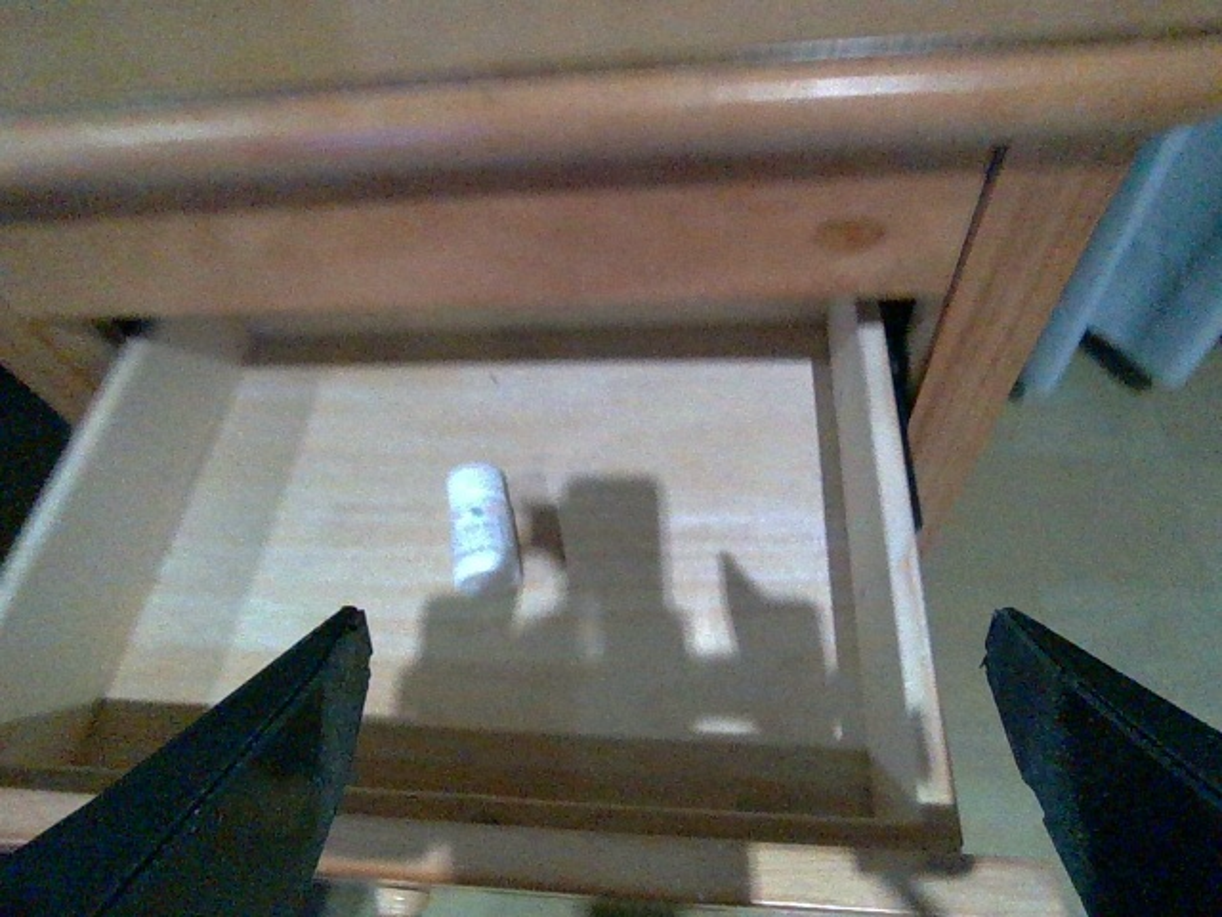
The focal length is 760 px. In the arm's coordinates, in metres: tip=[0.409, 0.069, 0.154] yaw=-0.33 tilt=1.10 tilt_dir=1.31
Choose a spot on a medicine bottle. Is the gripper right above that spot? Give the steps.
Medicine bottle: pixel (482, 530)
Going straight down, the gripper lands at: (696, 847)
Offset right in the image ≈ -0.084 m
Offset up in the image ≈ 0.115 m
Image right, in the arm's axes = (cos(yaw), sin(yaw)) = (cos(-0.33), sin(-0.33)) = (0.946, -0.324)
Image up, in the arm's axes = (-sin(yaw), cos(yaw)) = (0.324, 0.946)
Move = offset right · image right + offset up · image up = -0.084 · (0.946, -0.324) + 0.115 · (0.324, 0.946) = (-0.042, 0.136) m
New position = tip + move = (0.409, 0.069) + (-0.042, 0.136) = (0.367, 0.205) m
Length of the move = √((-0.042)² + 0.136²) = 0.142 m
Lined up (within 0.02 m)? 0.142 ≥ 0.02, so no
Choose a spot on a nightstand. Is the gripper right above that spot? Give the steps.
Nightstand: pixel (575, 230)
Going straight down, the gripper lands at: (696, 847)
Offset right in the image ≈ -0.028 m
Offset up in the image ≈ 0.155 m
Image right, in the arm's axes = (cos(yaw), sin(yaw)) = (cos(-0.33), sin(-0.33)) = (0.946, -0.324)
Image up, in the arm's axes = (-sin(yaw), cos(yaw)) = (0.324, 0.946)
Move = offset right · image right + offset up · image up = -0.028 · (0.946, -0.324) + 0.155 · (0.324, 0.946) = (0.024, 0.156) m
New position = tip + move = (0.409, 0.069) + (0.024, 0.156) = (0.433, 0.225) m
Length of the move = √(0.024² + 0.156²) = 0.158 m
Lined up (within 0.02 m)? 0.158 ≥ 0.02, so no
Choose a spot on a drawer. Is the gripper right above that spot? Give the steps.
Drawer: pixel (869, 575)
Going straight down, the gripper lands at: (696, 847)
Offset right in the image ≈ 0.070 m
Offset up in the image ≈ 0.086 m
Image right, in the arm's axes = (cos(yaw), sin(yaw)) = (cos(-0.33), sin(-0.33)) = (0.946, -0.324)
Image up, in the arm's axes = (-sin(yaw), cos(yaw)) = (0.324, 0.946)
Move = offset right · image right + offset up · image up = 0.070 · (0.946, -0.324) + 0.086 · (0.324, 0.946) = (0.094, 0.059) m
New position = tip + move = (0.409, 0.069) + (0.094, 0.059) = (0.503, 0.128) m
Length of the move = √(0.094² + 0.059²) = 0.111 m
Lined up (within 0.02 m)? 0.111 ≥ 0.02, so no
